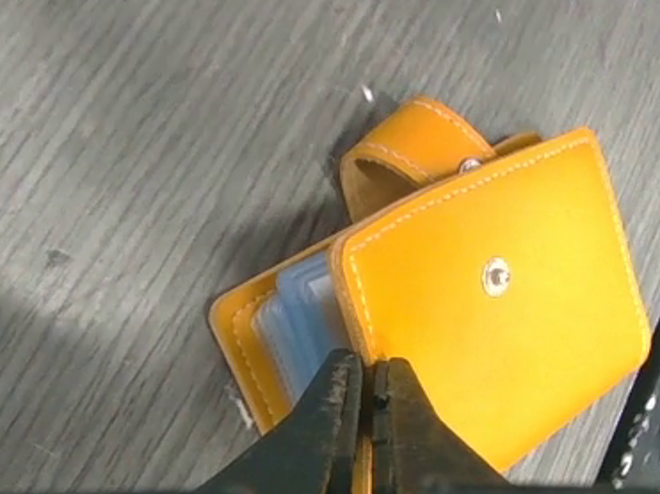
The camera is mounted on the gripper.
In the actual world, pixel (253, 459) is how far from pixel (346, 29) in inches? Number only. 4.6
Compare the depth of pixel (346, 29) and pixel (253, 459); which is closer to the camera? pixel (253, 459)
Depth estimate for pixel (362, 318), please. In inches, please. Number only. 5.5
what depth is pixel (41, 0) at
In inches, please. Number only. 5.7
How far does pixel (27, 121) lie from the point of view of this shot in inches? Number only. 5.6
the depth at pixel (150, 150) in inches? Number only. 6.1
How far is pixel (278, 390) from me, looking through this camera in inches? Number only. 6.2
